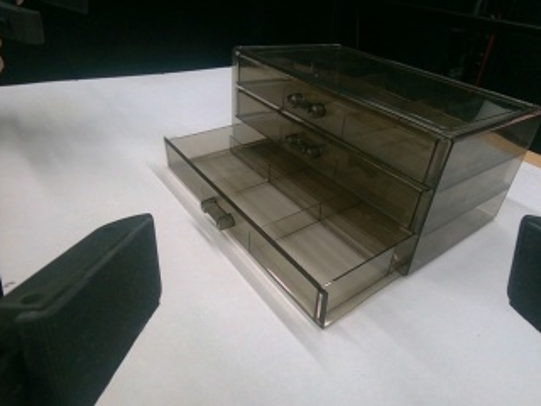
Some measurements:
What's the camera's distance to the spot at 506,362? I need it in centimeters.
19.9 cm

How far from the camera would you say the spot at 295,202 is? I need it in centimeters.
31.7 cm

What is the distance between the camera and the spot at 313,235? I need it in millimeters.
282 mm

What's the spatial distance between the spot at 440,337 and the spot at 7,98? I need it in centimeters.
56.3 cm

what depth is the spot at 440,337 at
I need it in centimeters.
21.2 cm

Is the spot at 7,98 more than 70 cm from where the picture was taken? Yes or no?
no

